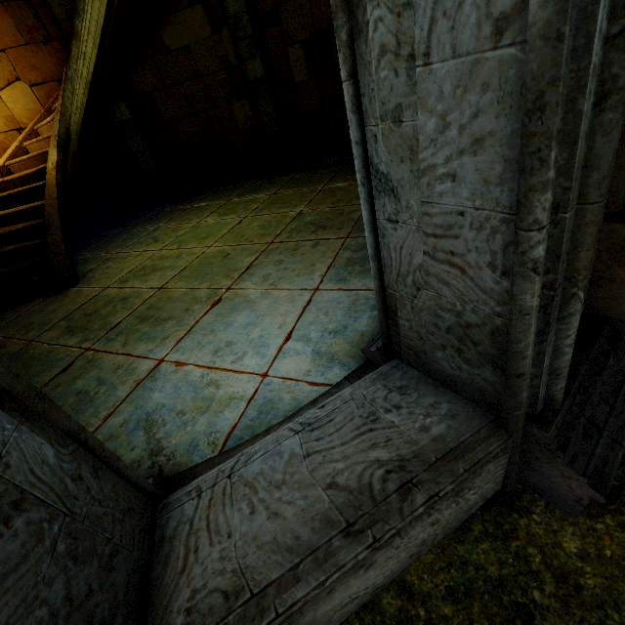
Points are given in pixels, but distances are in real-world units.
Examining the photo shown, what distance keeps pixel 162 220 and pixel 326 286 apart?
545 centimetres

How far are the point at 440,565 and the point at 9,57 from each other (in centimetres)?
1030

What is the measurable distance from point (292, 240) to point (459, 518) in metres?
3.52

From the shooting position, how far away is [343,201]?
501cm

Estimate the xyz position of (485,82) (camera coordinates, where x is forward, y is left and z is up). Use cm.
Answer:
(78, -43, 58)

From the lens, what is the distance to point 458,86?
84 centimetres

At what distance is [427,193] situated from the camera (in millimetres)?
1085

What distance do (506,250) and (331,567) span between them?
4.15 ft

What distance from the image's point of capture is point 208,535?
132 centimetres

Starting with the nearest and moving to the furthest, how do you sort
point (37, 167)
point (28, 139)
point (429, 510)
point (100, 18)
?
point (429, 510)
point (100, 18)
point (37, 167)
point (28, 139)

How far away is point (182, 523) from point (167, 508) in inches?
4.9

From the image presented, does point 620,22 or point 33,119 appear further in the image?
point 33,119

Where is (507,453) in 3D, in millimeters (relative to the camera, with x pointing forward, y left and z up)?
(1411, -880, -637)

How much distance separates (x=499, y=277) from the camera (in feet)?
3.41

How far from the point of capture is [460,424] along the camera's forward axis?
1.44 m

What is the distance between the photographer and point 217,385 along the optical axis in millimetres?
2408

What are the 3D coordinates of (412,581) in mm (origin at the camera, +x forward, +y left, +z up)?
(1472, -471, -1267)

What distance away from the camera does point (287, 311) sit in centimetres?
297

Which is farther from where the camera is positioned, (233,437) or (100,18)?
(100,18)

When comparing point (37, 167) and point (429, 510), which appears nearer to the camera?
point (429, 510)

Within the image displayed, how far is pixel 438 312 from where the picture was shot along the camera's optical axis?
1353 millimetres

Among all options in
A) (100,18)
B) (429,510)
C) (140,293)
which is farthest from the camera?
(100,18)

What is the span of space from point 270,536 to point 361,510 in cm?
38
